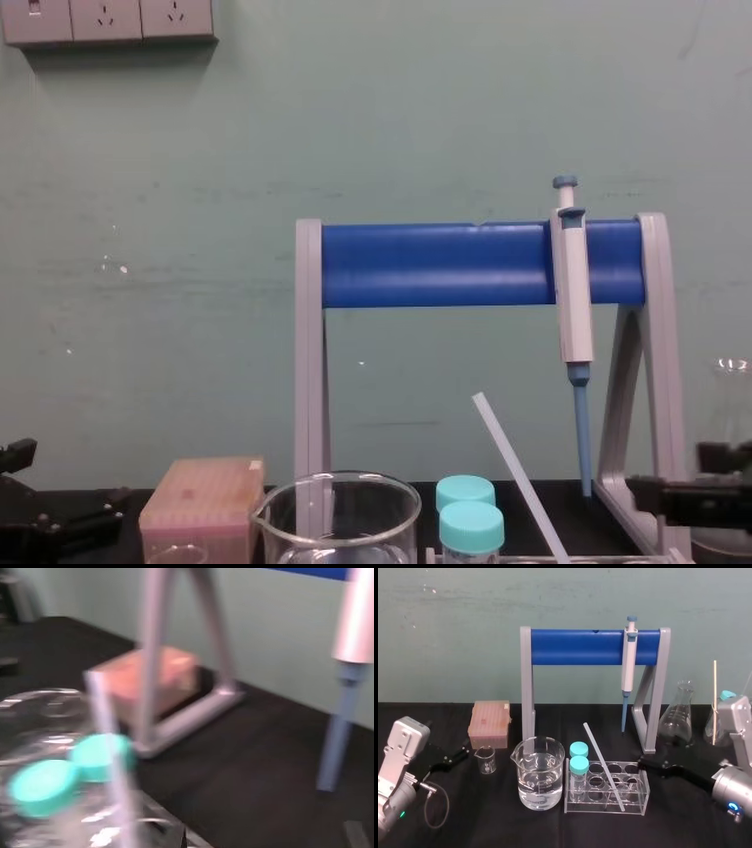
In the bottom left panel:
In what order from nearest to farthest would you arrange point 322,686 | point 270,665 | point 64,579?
1. point 322,686
2. point 270,665
3. point 64,579

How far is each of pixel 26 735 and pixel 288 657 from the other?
60.7 cm

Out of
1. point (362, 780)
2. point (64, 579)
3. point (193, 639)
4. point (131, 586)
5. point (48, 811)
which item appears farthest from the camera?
point (64, 579)

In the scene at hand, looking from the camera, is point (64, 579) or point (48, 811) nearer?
point (48, 811)

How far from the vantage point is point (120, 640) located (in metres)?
0.725

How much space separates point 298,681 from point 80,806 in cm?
67.2

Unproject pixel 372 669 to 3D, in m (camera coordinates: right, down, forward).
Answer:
(0.343, -0.072, 0.674)

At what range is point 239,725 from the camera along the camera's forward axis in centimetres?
46.8

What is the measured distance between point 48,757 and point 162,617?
176 mm

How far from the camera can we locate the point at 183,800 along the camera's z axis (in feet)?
1.235

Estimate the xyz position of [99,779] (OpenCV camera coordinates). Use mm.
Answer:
(-52, 43, 243)

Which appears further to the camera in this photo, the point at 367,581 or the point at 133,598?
the point at 133,598

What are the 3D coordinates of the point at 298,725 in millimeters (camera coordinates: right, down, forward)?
(135, 21, 456)

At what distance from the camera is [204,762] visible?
417 mm

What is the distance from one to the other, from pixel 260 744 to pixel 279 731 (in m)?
0.034

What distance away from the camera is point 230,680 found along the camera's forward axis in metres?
0.489

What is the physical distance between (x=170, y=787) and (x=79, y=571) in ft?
3.618

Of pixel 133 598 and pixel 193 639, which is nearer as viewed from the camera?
pixel 193 639

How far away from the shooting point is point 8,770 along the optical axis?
259 mm

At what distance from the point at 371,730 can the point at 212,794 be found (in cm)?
20.5

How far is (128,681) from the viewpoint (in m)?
0.473

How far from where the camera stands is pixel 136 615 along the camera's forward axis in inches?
46.24

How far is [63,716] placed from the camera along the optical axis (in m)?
0.341
